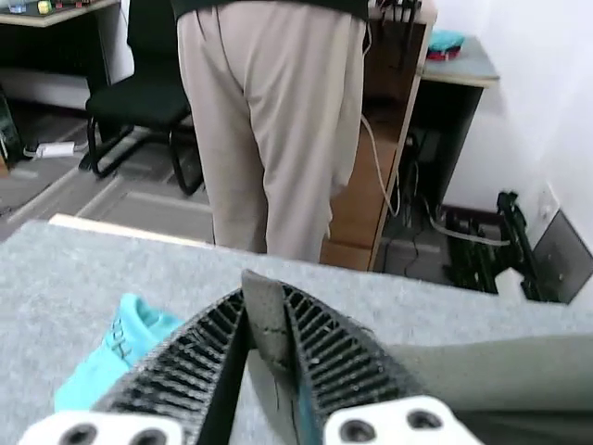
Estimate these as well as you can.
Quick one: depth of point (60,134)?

Somewhere near 235.9 centimeters.

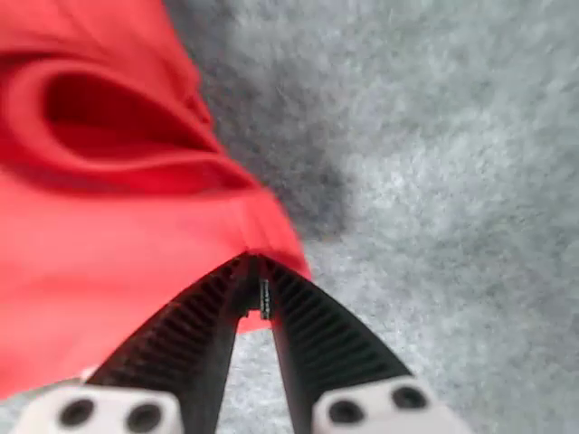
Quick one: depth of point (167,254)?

Somewhere near 15.5 centimeters.

